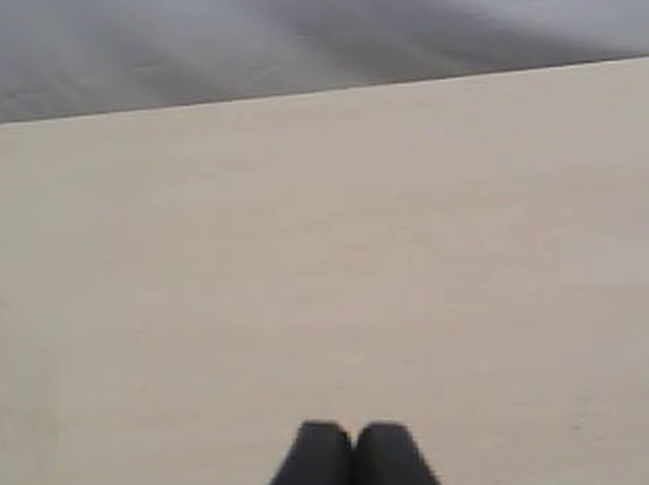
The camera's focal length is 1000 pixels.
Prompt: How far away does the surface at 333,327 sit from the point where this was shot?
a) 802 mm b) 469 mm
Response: b) 469 mm

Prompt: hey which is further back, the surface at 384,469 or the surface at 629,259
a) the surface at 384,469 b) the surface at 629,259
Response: b) the surface at 629,259

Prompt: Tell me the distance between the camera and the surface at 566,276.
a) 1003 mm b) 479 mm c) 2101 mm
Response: b) 479 mm

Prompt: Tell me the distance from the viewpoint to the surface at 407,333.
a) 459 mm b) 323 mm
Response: a) 459 mm

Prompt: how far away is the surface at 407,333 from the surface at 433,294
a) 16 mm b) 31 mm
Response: b) 31 mm

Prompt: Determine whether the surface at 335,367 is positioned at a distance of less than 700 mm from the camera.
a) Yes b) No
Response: a) Yes

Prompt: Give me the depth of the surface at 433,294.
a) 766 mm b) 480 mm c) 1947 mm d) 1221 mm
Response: b) 480 mm

